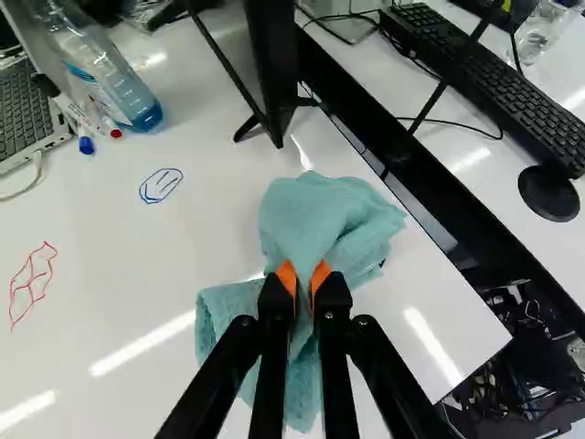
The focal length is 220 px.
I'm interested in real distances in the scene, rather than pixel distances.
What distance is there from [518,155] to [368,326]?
15.74 inches

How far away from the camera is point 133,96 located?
0.310m

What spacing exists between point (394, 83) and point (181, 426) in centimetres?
49.2

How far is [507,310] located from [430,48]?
91.5 centimetres

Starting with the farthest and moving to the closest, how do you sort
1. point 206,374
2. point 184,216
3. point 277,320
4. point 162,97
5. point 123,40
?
point 123,40 → point 162,97 → point 184,216 → point 277,320 → point 206,374

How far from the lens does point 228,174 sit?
0.331 m

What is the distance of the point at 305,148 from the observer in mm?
343

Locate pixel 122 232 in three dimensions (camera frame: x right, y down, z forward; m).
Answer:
(-0.249, 0.006, 0.302)

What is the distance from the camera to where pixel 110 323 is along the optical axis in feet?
0.856

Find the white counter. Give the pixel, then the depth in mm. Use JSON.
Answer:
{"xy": [110, 256], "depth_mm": 291}

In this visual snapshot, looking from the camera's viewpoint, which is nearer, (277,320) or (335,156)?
(277,320)

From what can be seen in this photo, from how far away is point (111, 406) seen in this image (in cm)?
23.0

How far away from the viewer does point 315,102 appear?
369mm

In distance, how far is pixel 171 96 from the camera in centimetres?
39.0

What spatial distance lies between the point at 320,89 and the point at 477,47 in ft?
0.963

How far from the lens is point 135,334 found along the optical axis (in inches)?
10.09

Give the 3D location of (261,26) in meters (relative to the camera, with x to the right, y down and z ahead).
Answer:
(-0.031, -0.157, 0.168)

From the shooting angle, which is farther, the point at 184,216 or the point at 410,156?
the point at 410,156
